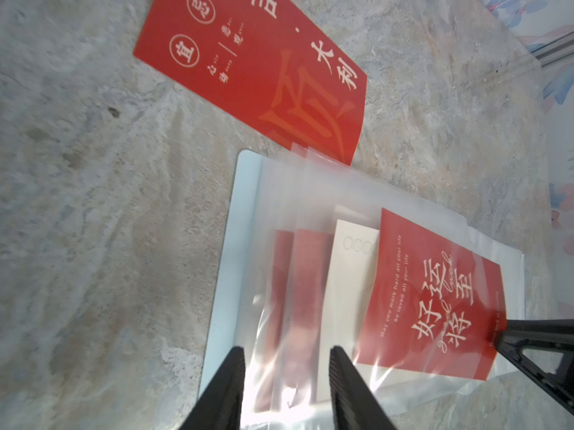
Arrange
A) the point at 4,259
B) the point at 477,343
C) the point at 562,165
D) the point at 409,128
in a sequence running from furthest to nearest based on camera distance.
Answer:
1. the point at 562,165
2. the point at 409,128
3. the point at 477,343
4. the point at 4,259

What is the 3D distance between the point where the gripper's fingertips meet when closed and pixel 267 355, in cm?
4.3

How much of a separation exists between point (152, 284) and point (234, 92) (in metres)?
0.104

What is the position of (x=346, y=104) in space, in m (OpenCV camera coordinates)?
(0.044, -0.077, 0.180)

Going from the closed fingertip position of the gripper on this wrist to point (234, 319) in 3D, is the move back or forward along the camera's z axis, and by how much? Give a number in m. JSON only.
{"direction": "forward", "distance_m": 0.037}

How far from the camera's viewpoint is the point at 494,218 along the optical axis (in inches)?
12.72

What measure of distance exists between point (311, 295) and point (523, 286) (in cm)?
40.6

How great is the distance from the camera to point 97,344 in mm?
101

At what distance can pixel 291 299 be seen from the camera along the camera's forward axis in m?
0.128

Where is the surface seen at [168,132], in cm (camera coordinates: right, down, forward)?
(-5.9, -3.8, 12.0)

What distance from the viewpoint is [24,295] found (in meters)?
0.091

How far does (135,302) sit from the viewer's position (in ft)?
0.357

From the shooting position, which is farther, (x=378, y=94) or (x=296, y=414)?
(x=378, y=94)

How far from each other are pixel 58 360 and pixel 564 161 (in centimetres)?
77.6

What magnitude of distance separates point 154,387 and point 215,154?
0.363ft

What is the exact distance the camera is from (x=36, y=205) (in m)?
0.094

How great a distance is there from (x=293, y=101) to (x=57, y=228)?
0.135 m

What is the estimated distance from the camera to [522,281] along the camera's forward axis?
0.348 meters

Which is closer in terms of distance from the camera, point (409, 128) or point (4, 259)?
point (4, 259)

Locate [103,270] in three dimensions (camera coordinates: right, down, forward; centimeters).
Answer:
(-7.9, 2.2, 10.4)

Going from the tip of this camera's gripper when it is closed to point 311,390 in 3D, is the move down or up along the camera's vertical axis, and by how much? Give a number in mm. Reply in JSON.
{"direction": "down", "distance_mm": 36}

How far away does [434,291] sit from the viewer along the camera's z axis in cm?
16.3

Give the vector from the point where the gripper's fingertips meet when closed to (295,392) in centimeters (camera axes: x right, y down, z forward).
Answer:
(0.4, 3.6, 3.1)

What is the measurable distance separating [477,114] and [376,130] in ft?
0.684

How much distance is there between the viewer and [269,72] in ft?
0.484

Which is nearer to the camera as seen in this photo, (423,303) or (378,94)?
(423,303)

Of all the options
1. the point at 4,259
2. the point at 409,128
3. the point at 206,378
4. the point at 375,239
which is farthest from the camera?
the point at 409,128
